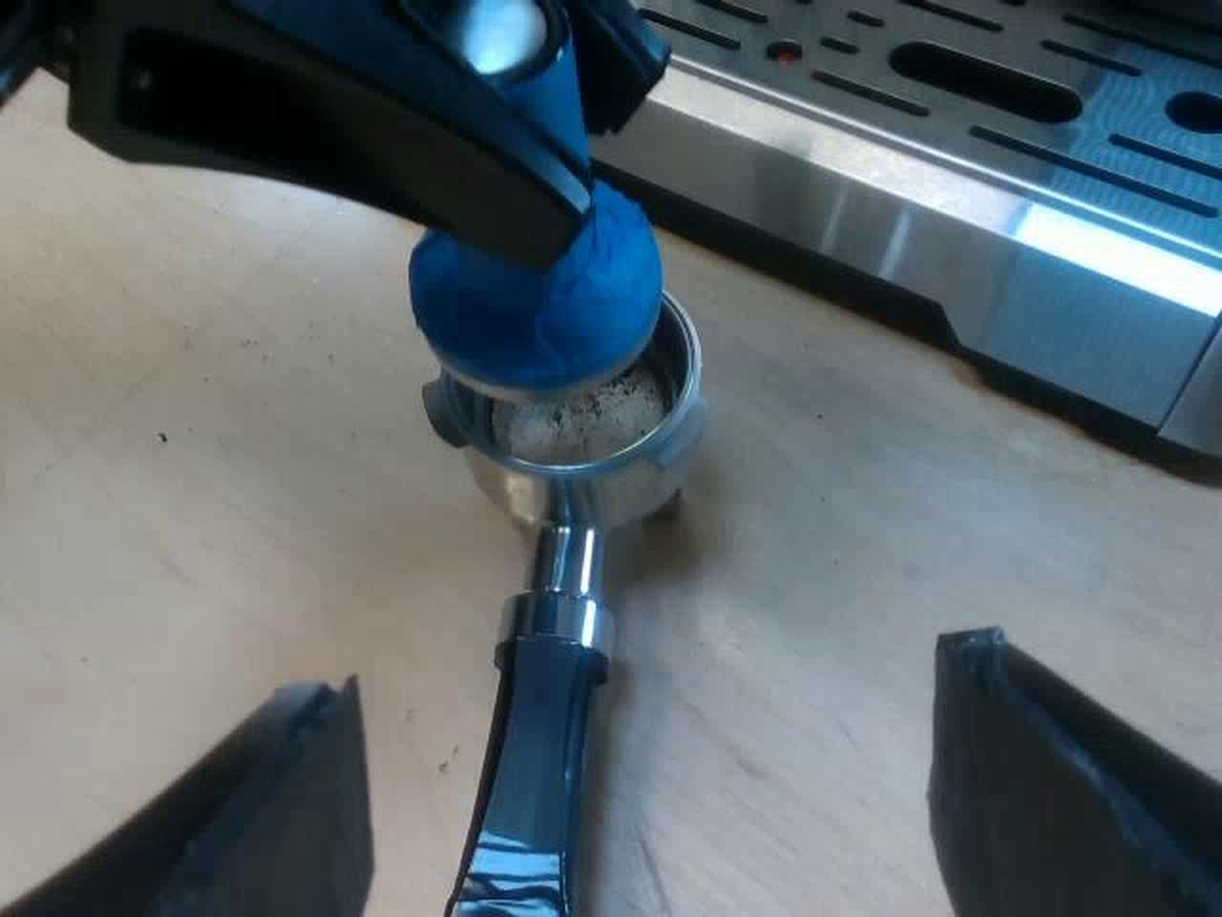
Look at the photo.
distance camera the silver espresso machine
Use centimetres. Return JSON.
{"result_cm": 30.6}
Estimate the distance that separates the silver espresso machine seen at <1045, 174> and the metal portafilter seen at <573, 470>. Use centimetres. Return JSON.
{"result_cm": 15.4}
